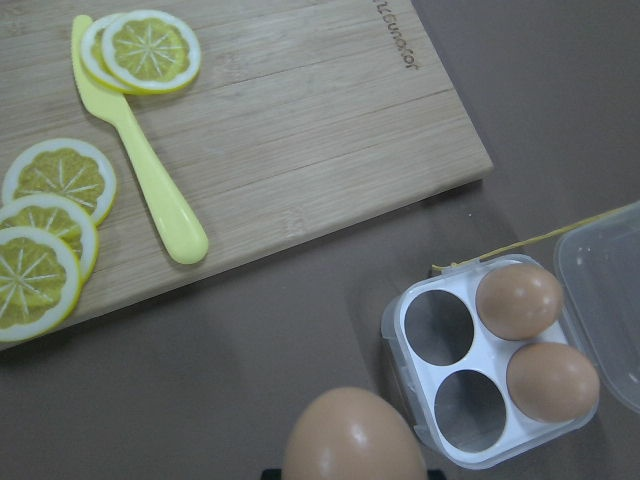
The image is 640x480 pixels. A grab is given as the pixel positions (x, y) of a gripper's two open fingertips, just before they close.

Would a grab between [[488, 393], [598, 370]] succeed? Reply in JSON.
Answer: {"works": true}

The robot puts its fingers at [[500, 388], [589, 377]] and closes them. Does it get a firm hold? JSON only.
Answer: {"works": true}

